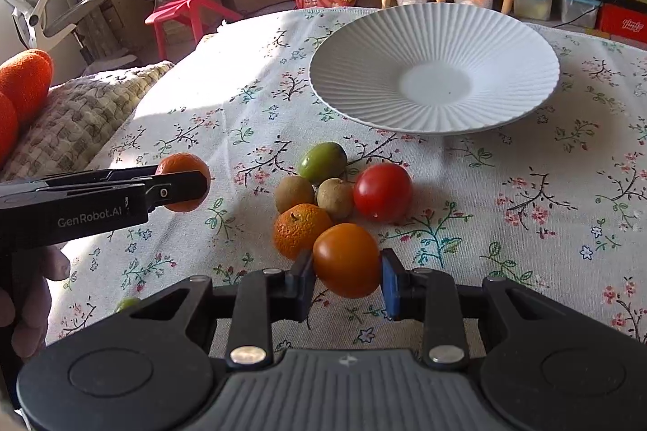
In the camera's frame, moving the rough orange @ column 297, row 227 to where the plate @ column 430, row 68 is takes 4 inches to the right, 5 inches up and 4 inches forward.
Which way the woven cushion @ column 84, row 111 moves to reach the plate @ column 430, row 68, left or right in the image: right.
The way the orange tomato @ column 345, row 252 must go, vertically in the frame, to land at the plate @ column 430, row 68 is up.
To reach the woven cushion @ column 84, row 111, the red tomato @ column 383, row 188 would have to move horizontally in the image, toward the left.
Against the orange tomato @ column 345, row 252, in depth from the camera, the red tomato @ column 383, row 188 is farther.
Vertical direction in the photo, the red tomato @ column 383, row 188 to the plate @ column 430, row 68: up.
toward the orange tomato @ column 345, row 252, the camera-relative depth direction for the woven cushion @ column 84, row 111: closer
